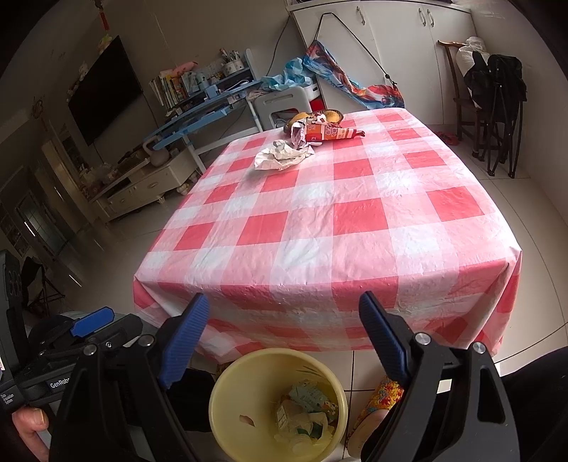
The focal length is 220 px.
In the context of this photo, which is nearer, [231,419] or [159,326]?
[231,419]

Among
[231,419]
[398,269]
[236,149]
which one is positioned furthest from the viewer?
[236,149]

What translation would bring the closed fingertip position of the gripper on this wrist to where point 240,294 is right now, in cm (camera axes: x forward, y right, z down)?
(8.4, -4.5, 2.0)

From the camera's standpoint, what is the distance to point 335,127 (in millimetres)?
343

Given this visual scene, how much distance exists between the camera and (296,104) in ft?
3.596

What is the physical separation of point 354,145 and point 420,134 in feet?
0.443

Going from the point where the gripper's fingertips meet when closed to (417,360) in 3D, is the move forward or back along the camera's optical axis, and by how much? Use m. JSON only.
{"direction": "back", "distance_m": 0.068}

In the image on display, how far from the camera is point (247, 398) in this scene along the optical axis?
348mm

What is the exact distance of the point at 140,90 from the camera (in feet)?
4.086

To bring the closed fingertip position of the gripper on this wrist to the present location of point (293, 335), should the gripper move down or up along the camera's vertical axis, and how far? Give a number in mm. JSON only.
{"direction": "down", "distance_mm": 105}

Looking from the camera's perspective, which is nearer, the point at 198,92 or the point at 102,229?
the point at 198,92

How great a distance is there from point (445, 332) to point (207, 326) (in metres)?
0.381

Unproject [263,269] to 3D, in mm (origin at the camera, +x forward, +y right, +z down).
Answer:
(211, -19, 31)

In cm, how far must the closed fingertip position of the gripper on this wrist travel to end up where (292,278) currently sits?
6.5

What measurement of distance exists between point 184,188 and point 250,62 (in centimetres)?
109.1

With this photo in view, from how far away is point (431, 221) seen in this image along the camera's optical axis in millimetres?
181

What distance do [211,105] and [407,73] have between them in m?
1.187

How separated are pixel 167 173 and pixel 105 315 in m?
1.589

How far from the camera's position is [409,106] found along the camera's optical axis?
101.3 cm

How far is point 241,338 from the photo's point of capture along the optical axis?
37.9 centimetres

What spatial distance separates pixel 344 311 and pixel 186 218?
0.294m

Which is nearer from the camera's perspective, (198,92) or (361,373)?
(361,373)

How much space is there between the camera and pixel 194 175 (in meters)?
1.710

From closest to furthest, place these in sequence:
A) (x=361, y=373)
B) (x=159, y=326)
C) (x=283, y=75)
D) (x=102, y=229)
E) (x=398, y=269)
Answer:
(x=398, y=269), (x=159, y=326), (x=361, y=373), (x=283, y=75), (x=102, y=229)

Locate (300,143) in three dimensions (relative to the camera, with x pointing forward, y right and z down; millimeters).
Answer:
(337, 27, -157)

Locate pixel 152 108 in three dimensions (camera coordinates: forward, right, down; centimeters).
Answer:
(142.2, -117.1, -115.6)

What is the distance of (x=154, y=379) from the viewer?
0.052m
